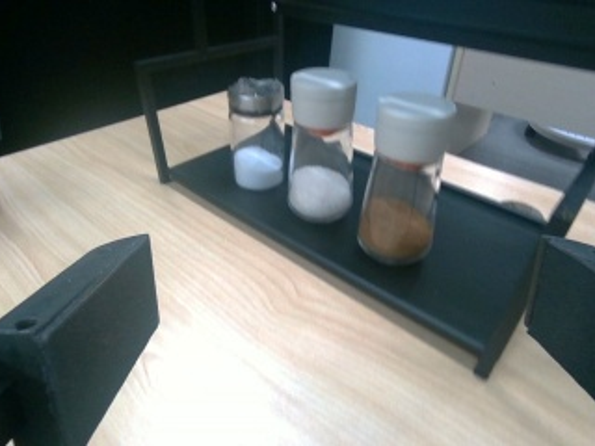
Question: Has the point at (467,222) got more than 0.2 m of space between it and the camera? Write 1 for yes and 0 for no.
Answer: 1

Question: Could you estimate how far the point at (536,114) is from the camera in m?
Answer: 1.527

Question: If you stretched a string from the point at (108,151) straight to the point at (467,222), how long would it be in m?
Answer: 0.508

